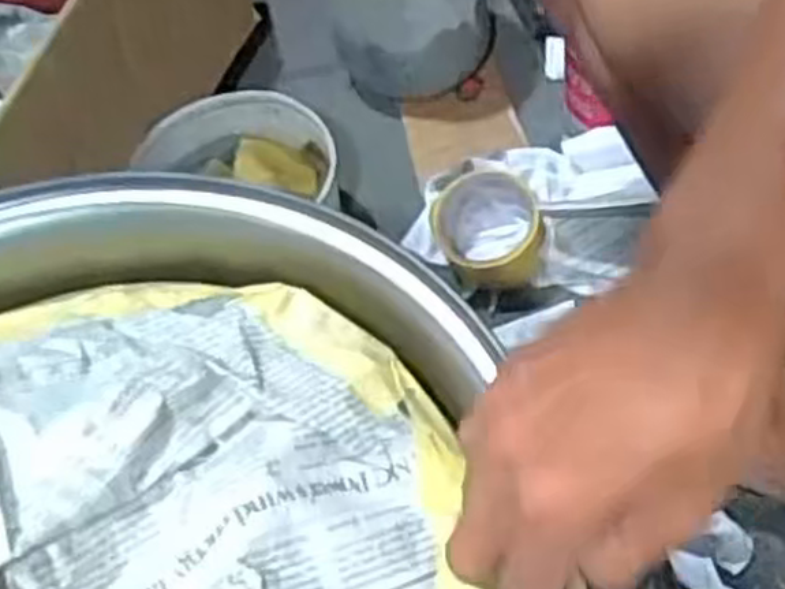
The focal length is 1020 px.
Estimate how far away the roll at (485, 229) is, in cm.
83.9
